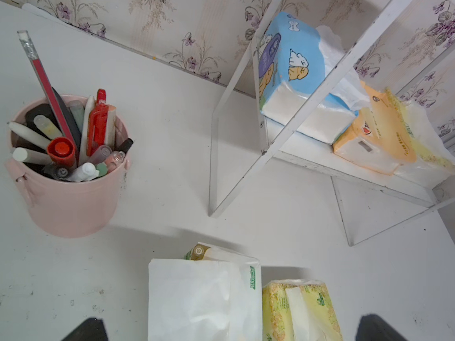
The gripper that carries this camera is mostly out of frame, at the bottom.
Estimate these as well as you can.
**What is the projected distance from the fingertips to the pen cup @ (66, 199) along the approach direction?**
Around 13.6 centimeters to go.

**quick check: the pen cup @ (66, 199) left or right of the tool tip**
For the pen cup @ (66, 199), it's left.

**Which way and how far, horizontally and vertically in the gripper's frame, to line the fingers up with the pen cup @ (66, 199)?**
Go 14.7 centimeters to the left and 3.1 centimeters down.

